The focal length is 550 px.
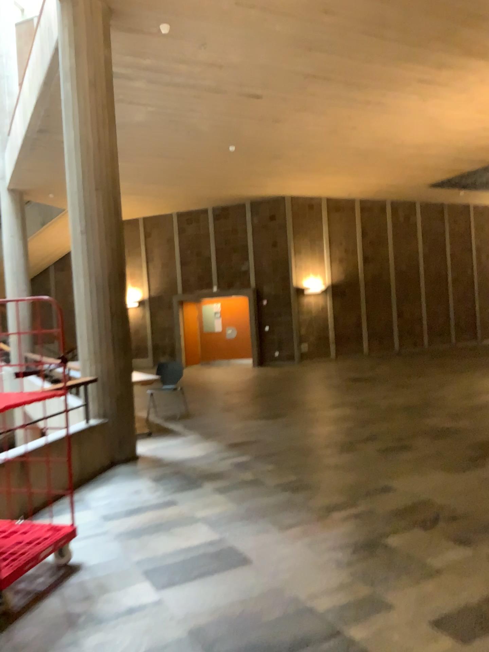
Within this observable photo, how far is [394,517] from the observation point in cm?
378

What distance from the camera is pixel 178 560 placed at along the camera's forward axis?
10.8ft

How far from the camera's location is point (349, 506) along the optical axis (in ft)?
13.2

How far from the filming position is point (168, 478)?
4.93 meters

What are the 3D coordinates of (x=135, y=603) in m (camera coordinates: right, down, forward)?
(-0.57, 1.44, 2.83)

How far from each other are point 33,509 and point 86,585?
1.19 m

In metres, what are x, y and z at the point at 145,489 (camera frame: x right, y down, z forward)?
(-0.85, 1.40, 4.67)

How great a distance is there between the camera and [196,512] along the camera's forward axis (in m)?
4.11

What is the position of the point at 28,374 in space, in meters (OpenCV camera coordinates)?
(-1.38, 0.32, 3.50)

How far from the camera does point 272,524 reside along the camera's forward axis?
378cm

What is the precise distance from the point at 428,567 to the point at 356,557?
1.30 feet

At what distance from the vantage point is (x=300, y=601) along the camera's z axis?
2.76 metres

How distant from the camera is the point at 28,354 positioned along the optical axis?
3.54 meters

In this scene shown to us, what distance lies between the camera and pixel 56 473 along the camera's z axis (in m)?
3.49
